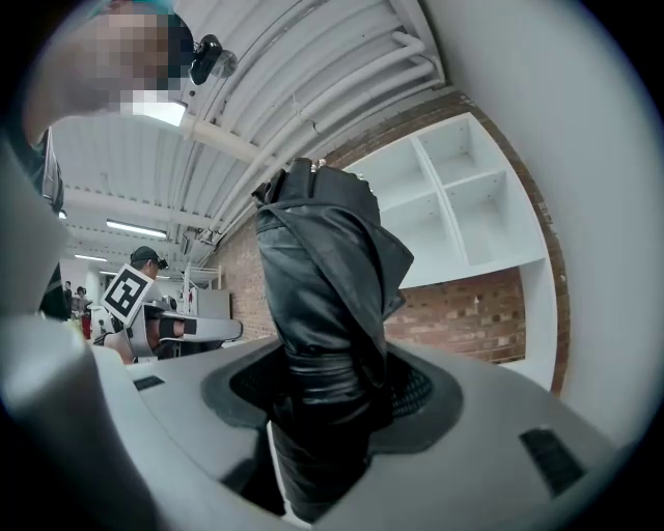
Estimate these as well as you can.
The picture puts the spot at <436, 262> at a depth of 26.1 in.
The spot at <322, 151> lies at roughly 50.7 in from the camera.
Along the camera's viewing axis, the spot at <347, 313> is 3.1 in out.
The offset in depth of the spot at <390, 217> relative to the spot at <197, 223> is -65.0 in.
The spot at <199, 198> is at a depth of 76.9 in.
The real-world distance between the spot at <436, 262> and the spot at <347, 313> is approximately 29.7 in.
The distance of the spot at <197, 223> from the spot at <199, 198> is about 23.9 in.
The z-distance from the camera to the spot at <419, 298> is 30.0 in.
